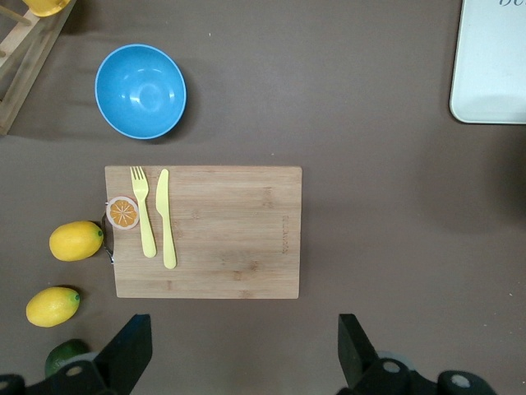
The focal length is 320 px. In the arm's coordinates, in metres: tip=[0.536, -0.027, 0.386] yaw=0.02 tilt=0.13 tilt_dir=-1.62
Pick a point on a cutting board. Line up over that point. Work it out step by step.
Cutting board: pixel (236, 214)
Spot straight below the gripper: (261, 188)
Error right in the picture ≈ -0.044 m
Error up in the picture ≈ -0.043 m
Picture right, in the arm's axes = (cos(yaw), sin(yaw)) = (cos(0.02), sin(0.02)) = (1.000, 0.020)
Picture up, in the arm's axes = (-sin(yaw), cos(yaw)) = (-0.020, 1.000)
Move = error right × picture right + error up × picture up = -0.044 × (1.000, 0.020) + (-0.043) × (-0.020, 1.000) = (-0.043, -0.044) m
New position = tip + move = (0.536, -0.027) + (-0.043, -0.044) = (0.493, -0.071) m
Distance to move = √((-0.043)² + (-0.044)²) = 0.062 m
Already lined up (within 0.02 m)? 0.062 ≥ 0.02, so no
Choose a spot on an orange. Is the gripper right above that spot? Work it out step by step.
Orange: pixel (121, 209)
Spot straight below the gripper: (261, 188)
Error right in the picture ≈ -0.239 m
Error up in the picture ≈ -0.030 m
Picture right, in the arm's axes = (cos(yaw), sin(yaw)) = (cos(0.02), sin(0.02)) = (1.000, 0.020)
Picture up, in the arm's axes = (-sin(yaw), cos(yaw)) = (-0.020, 1.000)
Move = error right × picture right + error up × picture up = -0.239 × (1.000, 0.020) + (-0.030) × (-0.020, 1.000) = (-0.238, -0.035) m
New position = tip + move = (0.536, -0.027) + (-0.238, -0.035) = (0.298, -0.062) m
Distance to move = √((-0.238)² + (-0.035)²) = 0.241 m
Lined up (within 0.02 m)? 0.241 ≥ 0.02, so no
